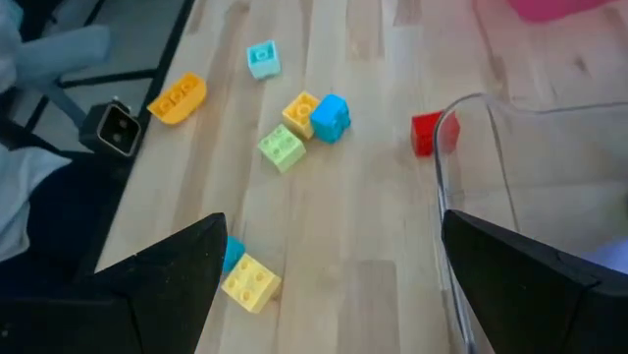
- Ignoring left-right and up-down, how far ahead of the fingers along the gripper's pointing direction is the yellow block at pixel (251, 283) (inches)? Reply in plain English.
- The approach-axis offset between the TCP and the yellow block at pixel (251, 283) is 3.9 in.
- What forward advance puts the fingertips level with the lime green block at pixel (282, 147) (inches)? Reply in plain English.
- Along the gripper's pointing direction, the lime green block at pixel (282, 147) lies ahead of the fingertips by 7.3 in.
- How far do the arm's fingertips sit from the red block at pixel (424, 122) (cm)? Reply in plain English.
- The gap from the gripper tips to the red block at pixel (424, 122) is around 17.9 cm.
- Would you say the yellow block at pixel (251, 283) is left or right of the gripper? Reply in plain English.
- The yellow block at pixel (251, 283) lies to the gripper's left.
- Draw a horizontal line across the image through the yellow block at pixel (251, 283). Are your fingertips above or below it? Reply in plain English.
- In the image, the fingertips are above the yellow block at pixel (251, 283).
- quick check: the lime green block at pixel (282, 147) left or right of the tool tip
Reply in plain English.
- To line up with the lime green block at pixel (282, 147), the gripper must shift left.
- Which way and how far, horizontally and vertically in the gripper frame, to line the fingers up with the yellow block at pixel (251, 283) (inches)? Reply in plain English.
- Aligning the claw with the yellow block at pixel (251, 283) in the gripper's frame takes 2.2 in left and 4.1 in down.
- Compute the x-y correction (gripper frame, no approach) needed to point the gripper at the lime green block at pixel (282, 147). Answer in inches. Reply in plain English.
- In the gripper's frame, pointing the fingers straight at the lime green block at pixel (282, 147) calls for a shift of 1.5 in left and 0.9 in down.
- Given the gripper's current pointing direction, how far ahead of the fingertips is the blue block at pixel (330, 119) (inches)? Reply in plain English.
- For the fingertips to be even with the blue block at pixel (330, 119), the arm must advance 7.3 in.
